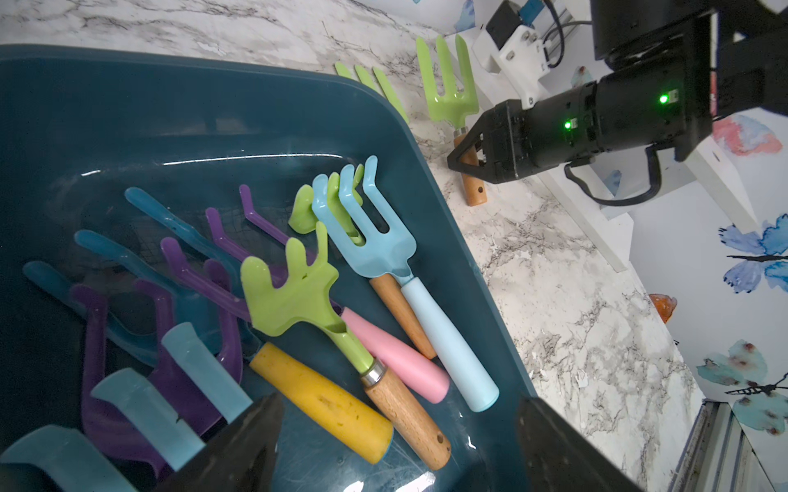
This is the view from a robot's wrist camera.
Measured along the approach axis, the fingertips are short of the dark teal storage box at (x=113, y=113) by 11 centimetres.
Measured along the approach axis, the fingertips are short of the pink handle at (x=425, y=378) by 9 centimetres.
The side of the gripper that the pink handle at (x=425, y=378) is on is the right.
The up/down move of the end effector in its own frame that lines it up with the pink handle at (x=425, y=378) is 9 centimetres down.
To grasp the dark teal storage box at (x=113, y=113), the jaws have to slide left.
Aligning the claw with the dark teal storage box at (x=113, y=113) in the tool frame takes 16 centimetres left and 8 centimetres up.
